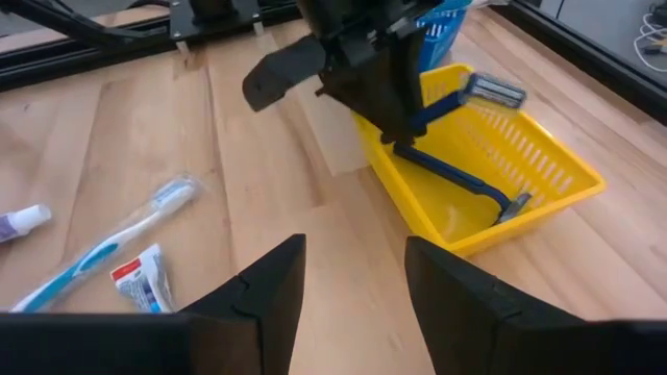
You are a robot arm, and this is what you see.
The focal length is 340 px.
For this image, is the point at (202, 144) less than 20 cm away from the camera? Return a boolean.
False
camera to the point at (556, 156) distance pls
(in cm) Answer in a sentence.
The z-distance from the camera to the point at (556, 156) is 22.5 cm.
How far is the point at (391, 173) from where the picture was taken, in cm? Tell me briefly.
The point at (391, 173) sits 22.3 cm from the camera.
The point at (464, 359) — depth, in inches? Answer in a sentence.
The estimated depth of the point at (464, 359) from the camera is 2.8 in.
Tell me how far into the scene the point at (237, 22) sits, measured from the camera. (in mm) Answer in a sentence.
The point at (237, 22) has a depth from the camera of 456 mm.
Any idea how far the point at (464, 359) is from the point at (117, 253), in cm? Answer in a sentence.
The estimated distance from the point at (117, 253) to the point at (464, 359) is 27.9 cm.
